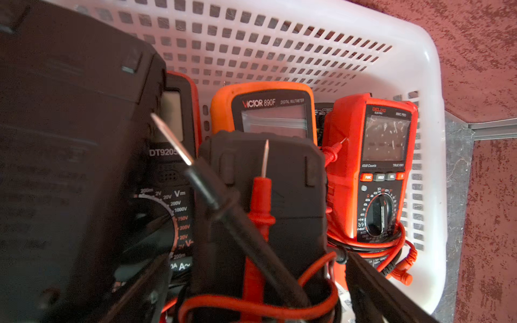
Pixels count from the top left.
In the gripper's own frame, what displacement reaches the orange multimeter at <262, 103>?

Using the gripper's own axes, the move from the fingertips to the orange multimeter at <262, 103> is 0.004 m to the right, 0.065 m up and 0.060 m forward.

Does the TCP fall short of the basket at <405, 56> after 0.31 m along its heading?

No

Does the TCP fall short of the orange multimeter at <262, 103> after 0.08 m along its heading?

No

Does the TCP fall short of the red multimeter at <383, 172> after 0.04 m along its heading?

Yes

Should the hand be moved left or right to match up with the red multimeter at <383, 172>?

Relative to the end effector, the red multimeter at <383, 172> falls on the right.

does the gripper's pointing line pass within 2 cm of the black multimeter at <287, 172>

No

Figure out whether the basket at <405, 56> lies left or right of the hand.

Relative to the end effector, the basket at <405, 56> falls on the right.

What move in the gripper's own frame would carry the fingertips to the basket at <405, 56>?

In the end effector's own frame, reaching the basket at <405, 56> takes a move of 0.150 m to the right, 0.093 m up and 0.145 m forward.

